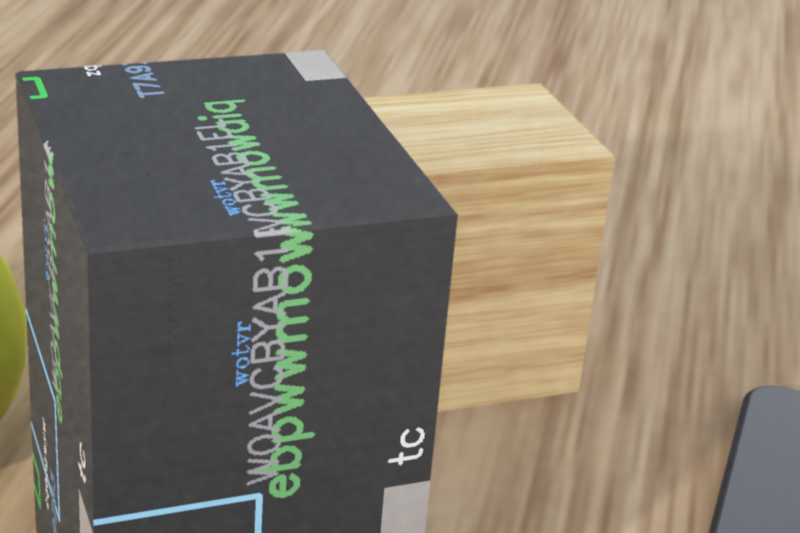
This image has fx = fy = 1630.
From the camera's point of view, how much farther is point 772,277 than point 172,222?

around 26.8 cm

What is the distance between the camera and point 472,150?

around 43.8 cm

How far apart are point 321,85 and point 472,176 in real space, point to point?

around 10.0 cm

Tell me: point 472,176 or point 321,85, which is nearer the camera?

point 321,85

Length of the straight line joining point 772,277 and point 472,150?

around 15.7 cm

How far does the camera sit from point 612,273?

around 54.3 cm

